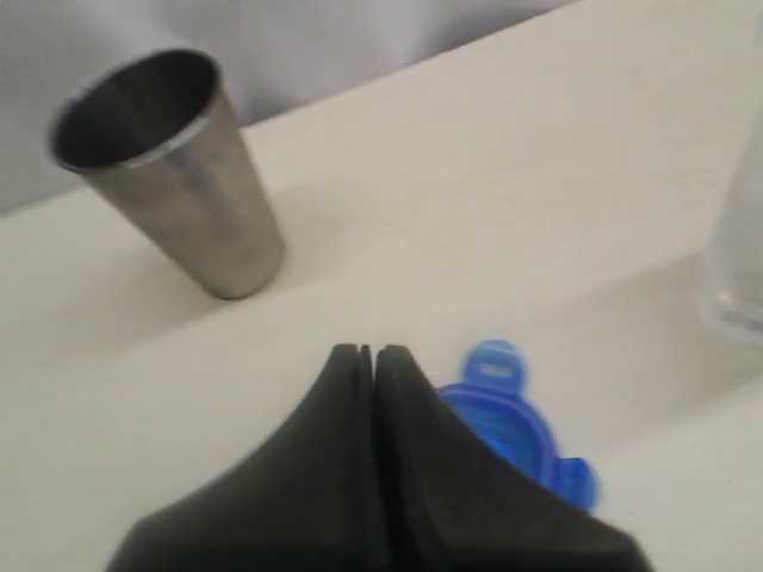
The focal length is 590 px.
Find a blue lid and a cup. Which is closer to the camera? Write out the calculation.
Blue lid: at (489, 402), depth: about 30.4 cm
Cup: at (149, 134), depth: about 34.3 cm
Depths: 30.4 < 34.3
Answer: blue lid
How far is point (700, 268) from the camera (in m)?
0.324
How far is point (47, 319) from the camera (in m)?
0.416
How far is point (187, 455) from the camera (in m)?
0.331
